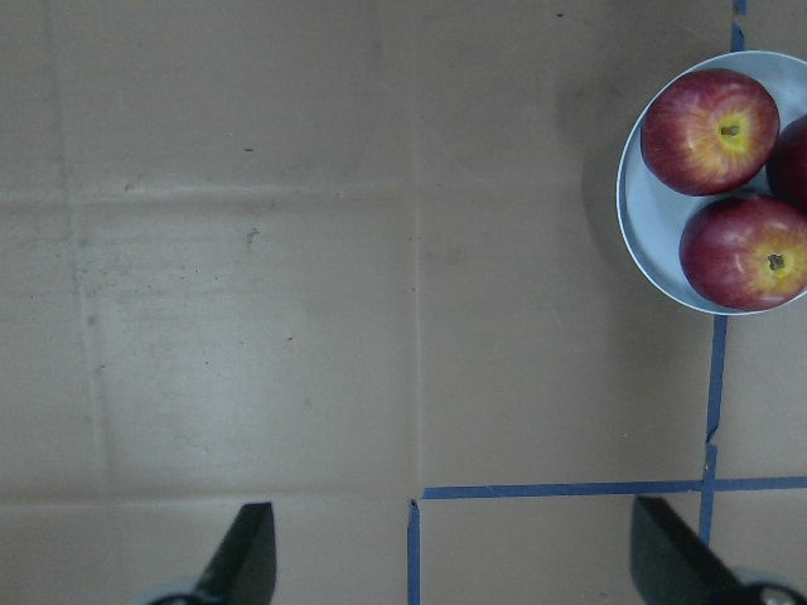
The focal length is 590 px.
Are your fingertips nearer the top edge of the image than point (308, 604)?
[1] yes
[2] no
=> [1] yes
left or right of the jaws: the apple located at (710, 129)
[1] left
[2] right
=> [2] right
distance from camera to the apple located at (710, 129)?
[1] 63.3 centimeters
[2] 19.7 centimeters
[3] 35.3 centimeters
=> [3] 35.3 centimeters
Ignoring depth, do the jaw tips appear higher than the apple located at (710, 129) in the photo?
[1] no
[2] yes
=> [1] no
